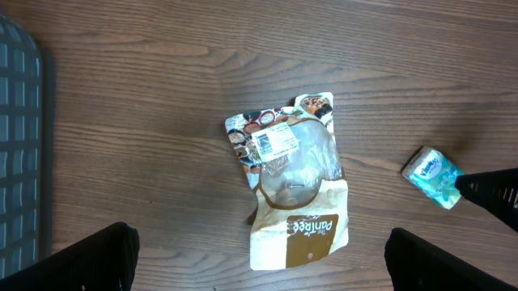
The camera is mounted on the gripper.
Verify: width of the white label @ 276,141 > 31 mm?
Yes
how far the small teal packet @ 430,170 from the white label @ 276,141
213 mm
